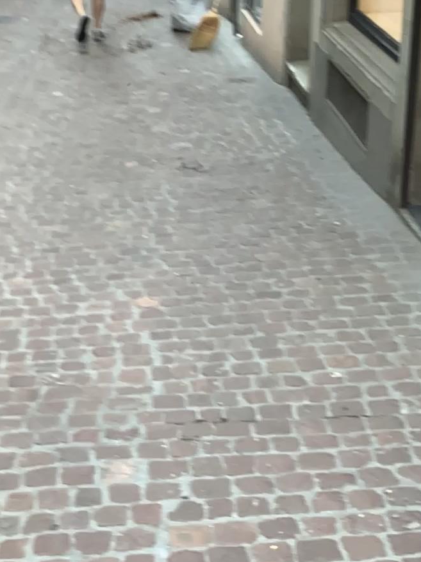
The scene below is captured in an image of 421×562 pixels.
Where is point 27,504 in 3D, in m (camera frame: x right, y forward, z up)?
(-0.49, 2.73, -0.60)

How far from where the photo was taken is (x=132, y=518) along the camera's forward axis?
266cm

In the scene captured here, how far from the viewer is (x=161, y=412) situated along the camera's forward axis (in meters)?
3.20

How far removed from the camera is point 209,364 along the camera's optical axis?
3.51 meters

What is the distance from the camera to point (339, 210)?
16.5 feet

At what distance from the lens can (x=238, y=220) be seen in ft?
16.3

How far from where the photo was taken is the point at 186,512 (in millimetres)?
2676

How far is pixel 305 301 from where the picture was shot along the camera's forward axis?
4.01 m

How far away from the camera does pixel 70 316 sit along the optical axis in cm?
394

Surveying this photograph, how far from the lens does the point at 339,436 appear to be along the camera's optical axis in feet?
9.97
